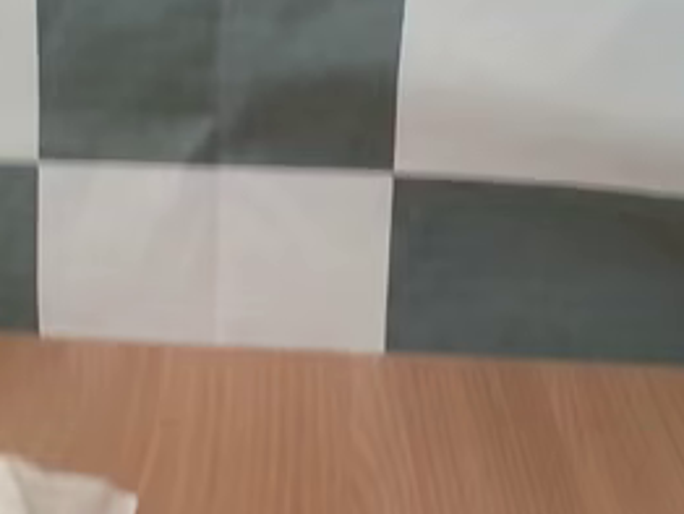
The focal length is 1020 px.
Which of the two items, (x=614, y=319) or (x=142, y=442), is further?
(x=614, y=319)

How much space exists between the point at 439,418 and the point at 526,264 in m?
0.081

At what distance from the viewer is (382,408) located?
1.346 feet

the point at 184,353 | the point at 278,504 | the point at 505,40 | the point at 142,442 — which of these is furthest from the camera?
the point at 184,353

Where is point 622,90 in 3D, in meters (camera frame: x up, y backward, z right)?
(0.065, -0.413, 0.109)

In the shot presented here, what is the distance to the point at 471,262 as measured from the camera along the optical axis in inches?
17.37

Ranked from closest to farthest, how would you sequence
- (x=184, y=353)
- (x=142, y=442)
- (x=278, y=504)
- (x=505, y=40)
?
(x=278, y=504)
(x=142, y=442)
(x=505, y=40)
(x=184, y=353)

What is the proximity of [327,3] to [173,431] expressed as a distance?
0.597 feet

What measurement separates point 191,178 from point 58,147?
0.194ft

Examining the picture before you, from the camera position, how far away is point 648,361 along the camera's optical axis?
0.453 m

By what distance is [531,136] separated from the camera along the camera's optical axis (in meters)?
0.422

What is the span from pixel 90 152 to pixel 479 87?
0.166 meters

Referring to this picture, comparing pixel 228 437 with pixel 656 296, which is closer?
pixel 228 437

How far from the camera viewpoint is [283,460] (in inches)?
14.73

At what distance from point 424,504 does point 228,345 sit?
5.14 inches

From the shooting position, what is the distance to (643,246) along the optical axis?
1.427ft

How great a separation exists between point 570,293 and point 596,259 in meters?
0.018

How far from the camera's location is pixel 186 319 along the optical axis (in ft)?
1.462

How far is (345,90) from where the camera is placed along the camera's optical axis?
424 millimetres

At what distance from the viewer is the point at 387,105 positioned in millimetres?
424

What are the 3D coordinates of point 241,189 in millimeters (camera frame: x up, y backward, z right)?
(29, -437, -44)

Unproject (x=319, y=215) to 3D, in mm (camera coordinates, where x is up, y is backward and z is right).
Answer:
(17, -439, -11)
